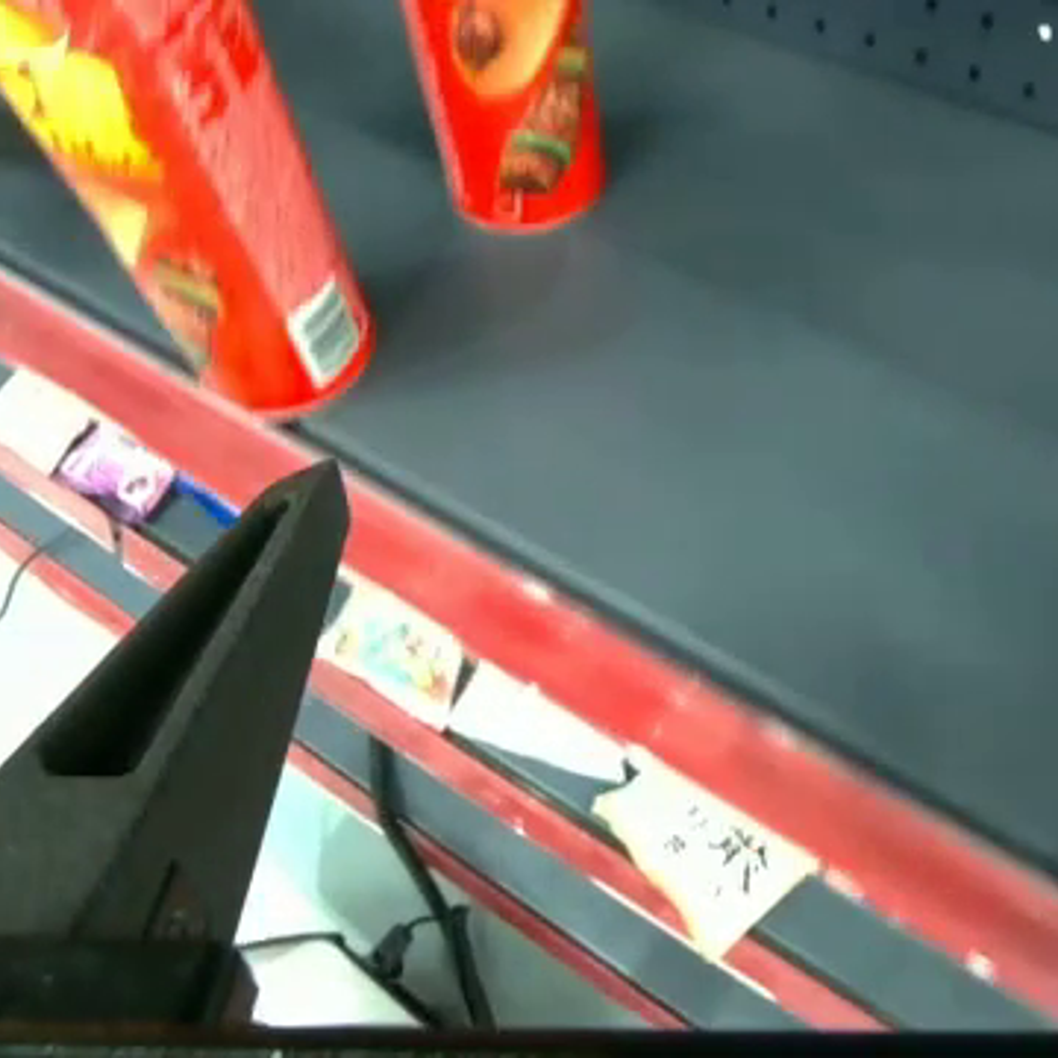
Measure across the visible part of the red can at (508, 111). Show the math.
True size ≈ 5.8 cm
Edges: (433, 119), (594, 102)
Size in pixels = √((594 − 433)² + (119 − 102)²) = 162 px
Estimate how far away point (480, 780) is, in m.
0.706
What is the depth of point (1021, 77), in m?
0.404
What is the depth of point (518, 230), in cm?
38.9
